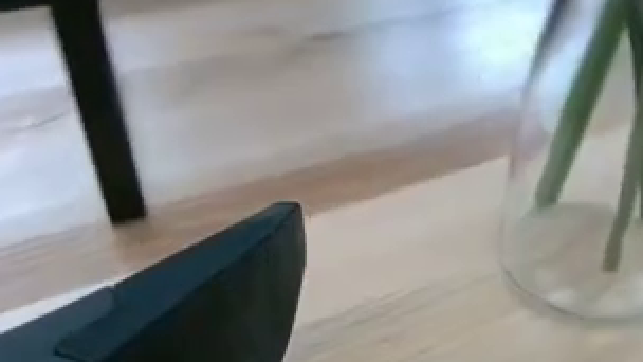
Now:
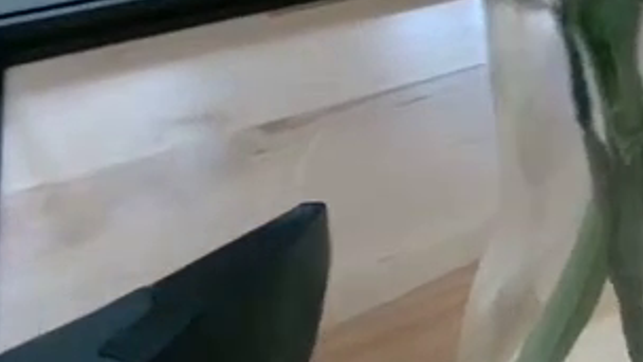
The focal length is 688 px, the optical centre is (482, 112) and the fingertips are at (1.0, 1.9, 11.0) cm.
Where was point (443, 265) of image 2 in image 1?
[428, 127]
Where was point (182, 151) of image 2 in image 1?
[247, 51]
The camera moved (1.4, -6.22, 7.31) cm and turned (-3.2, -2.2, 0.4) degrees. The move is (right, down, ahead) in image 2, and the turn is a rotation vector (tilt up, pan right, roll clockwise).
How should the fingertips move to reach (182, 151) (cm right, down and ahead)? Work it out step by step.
Same point in image 1: (247, 51)
Lens distortion: small
With the camera's turn undone = (247, 51) rotated by (3.2, 2.2, -0.4) degrees = (274, 15)
Disparity in y = 15 - 151 = -136 px
Pixels from centre = 15 - 112 = -97 px
Depth = (focal length · move down - pixels from centre · move ahead) / disparity = (688 · (-6.22) - (-97) · 7.31) / (-136) = (-4279.36 - (-709.07)) / (-136) = -3570.29 / (-136) = 26.3 cm
Right of the camera = (x - centre x) · depth / focal length = (182 - 482) · 26.3 / 688 = -11.5 cm
Down from the camera = (y - centre y) · depth / focal length = (151 - 112) · 26.3 / 688 = 1.5 cm
Offset = (right, down, depth) - fingertips = (-11.5, 1.5, 26.3) - (1.0, 1.9, 11.0) = (-12.5, -0.4, 15.3) cm
Would closing now pinch that exact spot? no
